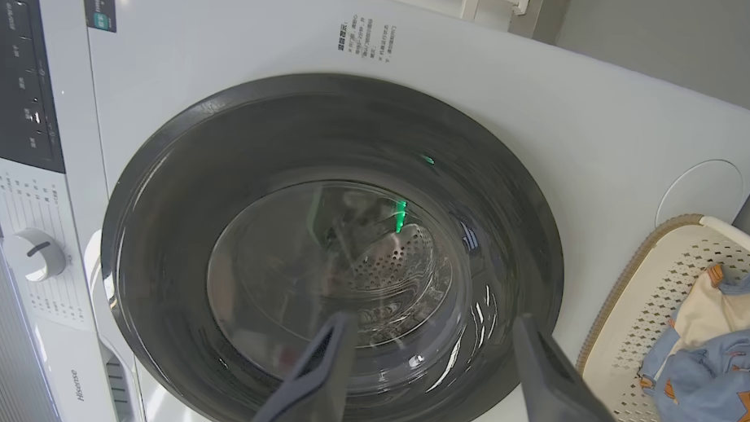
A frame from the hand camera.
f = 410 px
Someone wants to drag the dial to the basket at (692, 242). Do they drag it right or left in the picture? Right
With respect to the washing machine at (287, 152), does the basket at (692, 242) appear down or up in the frame? Down
Relative to the small printed notice at (366, 34), how far left/right, up/down and forward/back is the basket at (692, 242), using the camera's directions? Right 33.6cm, then down 16.9cm, then forward 9.4cm
Across the image, toward the washing machine at (287, 152), which way does the basket at (692, 242) need to go? Left or right? Left
